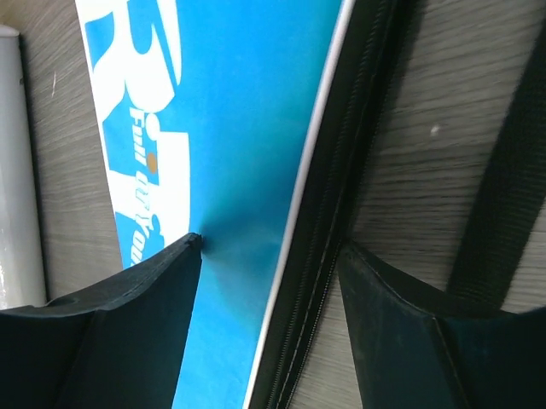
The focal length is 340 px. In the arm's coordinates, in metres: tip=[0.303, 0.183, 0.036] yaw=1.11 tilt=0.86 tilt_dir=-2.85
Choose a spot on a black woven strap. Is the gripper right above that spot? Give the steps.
Black woven strap: pixel (508, 202)
Where the gripper would land: (268, 244)
Gap right in the image ≈ 0.083 m
Gap up in the image ≈ 0.030 m
Image right, in the arm's axes = (cos(yaw), sin(yaw)) = (cos(1.11), sin(1.11)) = (0.445, 0.896)
Image up, in the arm's axes = (-sin(yaw), cos(yaw)) = (-0.896, 0.445)
Move = gap right × image right + gap up × image up = 0.083 × (0.445, 0.896) + 0.030 × (-0.896, 0.445) = (0.010, 0.088) m
Goal = tip + move = (0.303, 0.183) + (0.010, 0.088) = (0.313, 0.271) m
Length of the move = √(0.010² + 0.088²) = 0.089 m
Lined up (within 0.02 m)? 0.089 ≥ 0.02, so no
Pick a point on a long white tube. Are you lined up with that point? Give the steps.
Long white tube: pixel (21, 264)
Where the gripper would land: (268, 244)
Gap right in the image ≈ -0.360 m
Gap up in the image ≈ -0.117 m
Image right, in the arm's axes = (cos(yaw), sin(yaw)) = (cos(1.11), sin(1.11)) = (0.445, 0.896)
Image up, in the arm's axes = (-sin(yaw), cos(yaw)) = (-0.896, 0.445)
Move = gap right × image right + gap up × image up = -0.360 × (0.445, 0.896) + (-0.117) × (-0.896, 0.445) = (-0.055, -0.375) m
Goal = tip + move = (0.303, 0.183) + (-0.055, -0.375) = (0.248, -0.192) m
Length of the move = √((-0.055)² + (-0.375)²) = 0.379 m
Lined up (within 0.02 m)? 0.379 ≥ 0.02, so no
